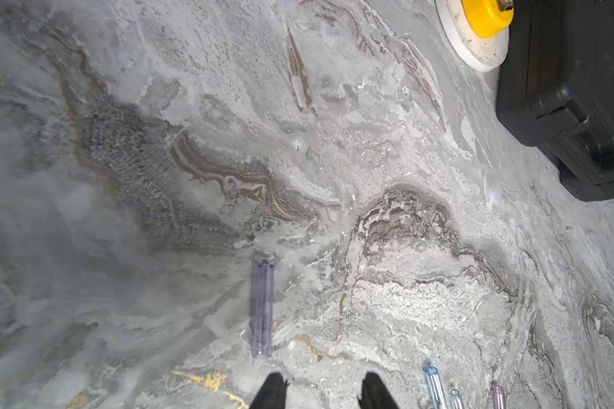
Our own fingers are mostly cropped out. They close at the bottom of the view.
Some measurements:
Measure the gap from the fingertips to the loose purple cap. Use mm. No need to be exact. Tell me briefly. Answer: 71 millimetres away.
